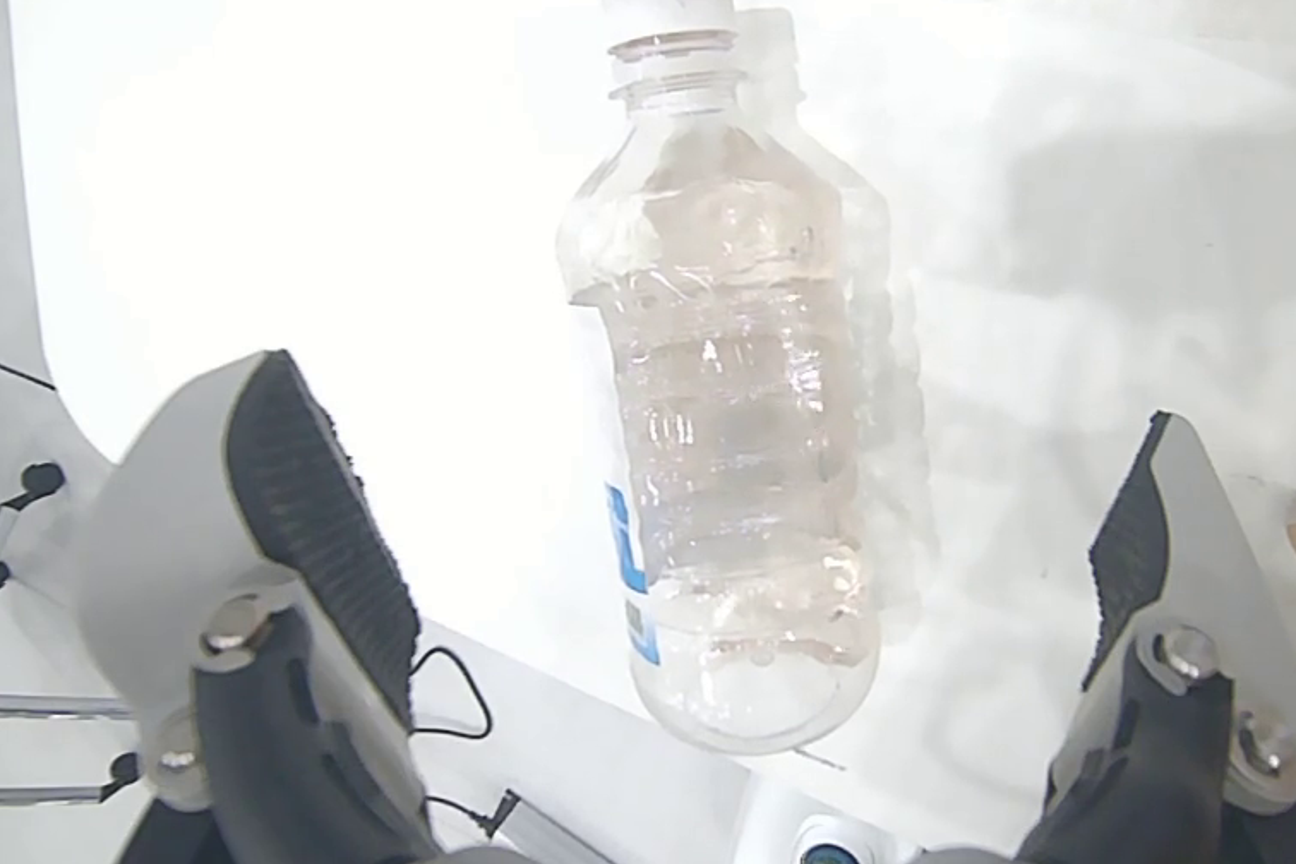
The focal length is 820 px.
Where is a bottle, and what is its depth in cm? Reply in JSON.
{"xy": [703, 244], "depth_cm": 17.0}
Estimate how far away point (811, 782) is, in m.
0.283
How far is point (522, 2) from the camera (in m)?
0.225
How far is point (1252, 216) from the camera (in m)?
0.182
